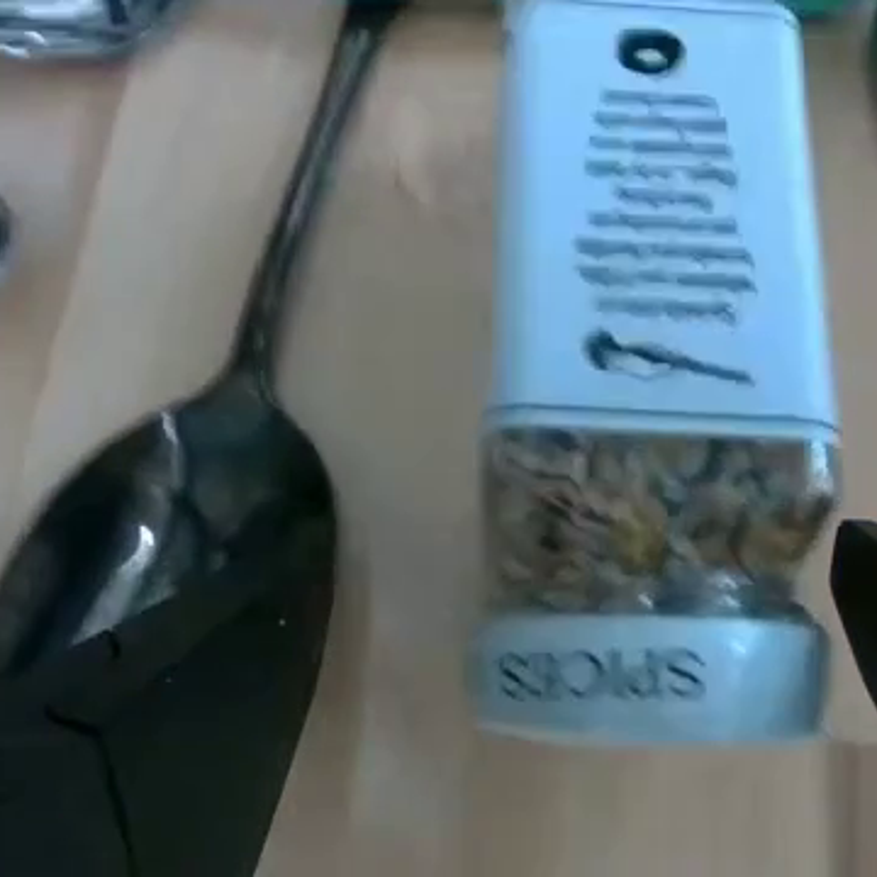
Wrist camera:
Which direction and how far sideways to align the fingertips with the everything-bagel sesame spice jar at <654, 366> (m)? 0.004 metres to the right
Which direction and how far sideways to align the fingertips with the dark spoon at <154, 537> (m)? 0.059 metres to the left
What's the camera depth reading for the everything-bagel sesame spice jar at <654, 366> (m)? 0.093 metres
